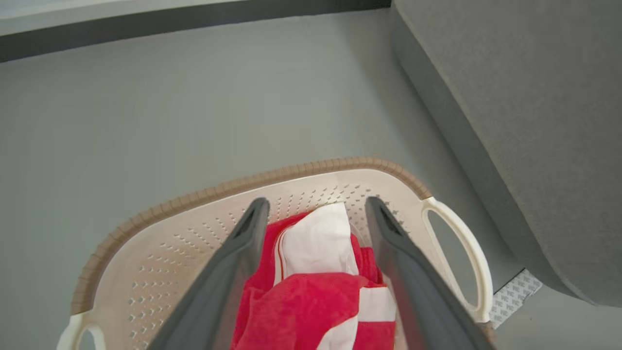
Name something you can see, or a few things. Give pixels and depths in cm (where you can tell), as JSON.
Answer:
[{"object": "clothing", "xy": [302, 301]}, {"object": "basket", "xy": [291, 172], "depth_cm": 21.6}]

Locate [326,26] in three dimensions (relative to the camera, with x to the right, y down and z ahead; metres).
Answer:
(0.033, -0.333, 0.489)

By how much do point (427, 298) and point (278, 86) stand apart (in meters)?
0.420

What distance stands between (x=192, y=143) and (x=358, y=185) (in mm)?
256

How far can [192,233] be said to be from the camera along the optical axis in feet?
0.746

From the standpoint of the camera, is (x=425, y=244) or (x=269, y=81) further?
(x=269, y=81)

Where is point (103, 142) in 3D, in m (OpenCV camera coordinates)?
(-0.291, -0.061, 0.322)

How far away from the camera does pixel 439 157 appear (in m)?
0.437

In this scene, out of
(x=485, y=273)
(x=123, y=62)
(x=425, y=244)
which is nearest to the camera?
(x=485, y=273)

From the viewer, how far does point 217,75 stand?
1.300ft

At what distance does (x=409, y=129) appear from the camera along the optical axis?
44.7 centimetres

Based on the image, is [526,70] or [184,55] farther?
[184,55]

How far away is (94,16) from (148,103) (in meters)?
0.149

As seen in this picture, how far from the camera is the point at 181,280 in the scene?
0.277m

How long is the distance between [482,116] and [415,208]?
170mm

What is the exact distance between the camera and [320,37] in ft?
1.562

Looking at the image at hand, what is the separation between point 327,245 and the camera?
271 mm

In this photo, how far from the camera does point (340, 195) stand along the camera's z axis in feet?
0.900
